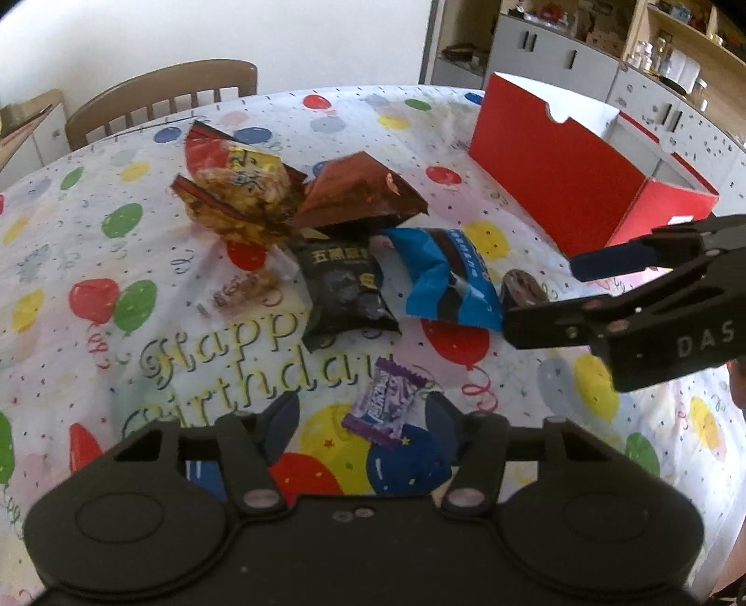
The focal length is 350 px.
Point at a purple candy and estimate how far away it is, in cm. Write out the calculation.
Position in the image: (376, 417)
Edge pixels: (366, 438), (405, 368)
Size in pixels = sqrt((405 - 366)^2 + (438 - 368)^2) = 80 px
Physical size ≈ 4.0 cm
Distance from the camera = focal length * physical size / size in pixels = 350 * 4.0 / 80 = 17.5 cm
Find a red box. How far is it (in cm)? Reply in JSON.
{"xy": [581, 190], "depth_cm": 23.1}
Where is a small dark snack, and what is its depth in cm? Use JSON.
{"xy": [338, 270], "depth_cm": 18.6}
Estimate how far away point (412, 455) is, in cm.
15.9
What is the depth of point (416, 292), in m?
0.187
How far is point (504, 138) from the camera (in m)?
0.298
